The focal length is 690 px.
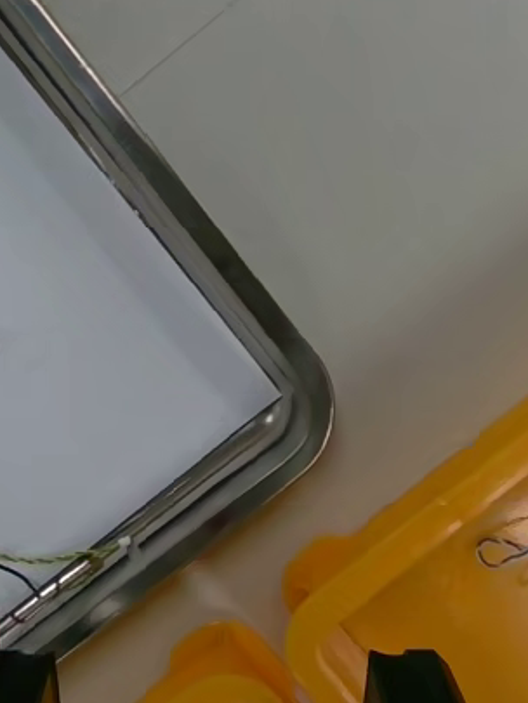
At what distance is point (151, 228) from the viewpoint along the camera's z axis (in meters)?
0.323

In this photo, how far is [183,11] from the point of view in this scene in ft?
1.055

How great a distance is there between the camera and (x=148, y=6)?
320 millimetres

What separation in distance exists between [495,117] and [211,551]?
0.254 meters

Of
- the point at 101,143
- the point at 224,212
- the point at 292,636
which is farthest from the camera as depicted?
the point at 224,212

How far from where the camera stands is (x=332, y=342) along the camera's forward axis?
339mm

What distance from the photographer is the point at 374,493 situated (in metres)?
0.346

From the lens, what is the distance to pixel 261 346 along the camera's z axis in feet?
1.060

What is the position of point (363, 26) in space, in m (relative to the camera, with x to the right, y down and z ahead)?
(0.048, -0.156, 0.329)

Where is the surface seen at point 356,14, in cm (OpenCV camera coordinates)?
(4.5, -16.2, 32.9)

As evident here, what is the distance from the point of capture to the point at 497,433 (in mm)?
339

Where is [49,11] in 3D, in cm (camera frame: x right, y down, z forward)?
(-10.2, -16.3, 31.6)

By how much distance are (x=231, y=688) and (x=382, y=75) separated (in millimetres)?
283

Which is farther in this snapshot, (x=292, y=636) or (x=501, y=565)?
(x=501, y=565)

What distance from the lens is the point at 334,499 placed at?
345 mm

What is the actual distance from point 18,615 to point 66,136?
9.28 inches

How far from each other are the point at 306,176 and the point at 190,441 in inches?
5.54

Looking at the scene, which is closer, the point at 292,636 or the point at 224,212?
the point at 292,636

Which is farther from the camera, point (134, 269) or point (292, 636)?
point (134, 269)

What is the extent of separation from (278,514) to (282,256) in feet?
0.418

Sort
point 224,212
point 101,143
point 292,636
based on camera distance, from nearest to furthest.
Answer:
1. point 292,636
2. point 101,143
3. point 224,212

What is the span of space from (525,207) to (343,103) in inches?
4.04

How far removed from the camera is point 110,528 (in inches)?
13.19
